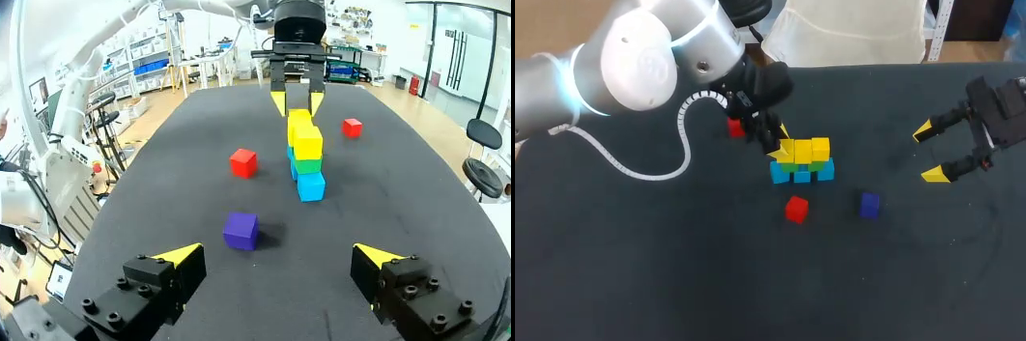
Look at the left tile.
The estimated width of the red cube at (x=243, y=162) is 4 centimeters.
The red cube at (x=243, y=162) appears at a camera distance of 29 centimeters.
